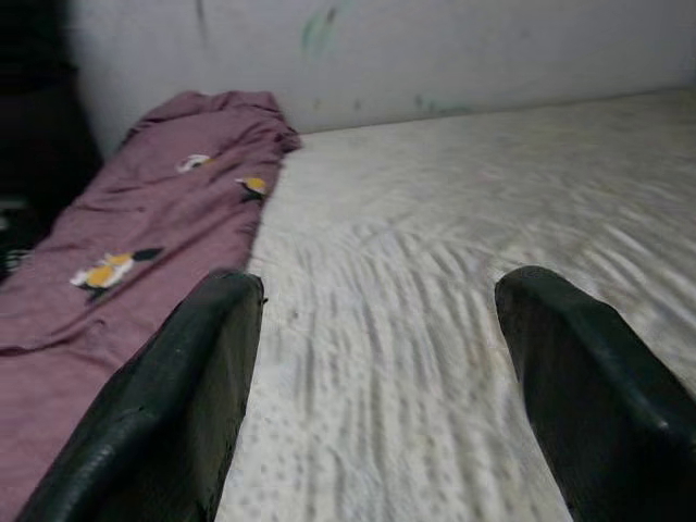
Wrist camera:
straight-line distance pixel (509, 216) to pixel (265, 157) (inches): 23
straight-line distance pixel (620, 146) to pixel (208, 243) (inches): 35
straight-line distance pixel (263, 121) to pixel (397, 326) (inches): 32
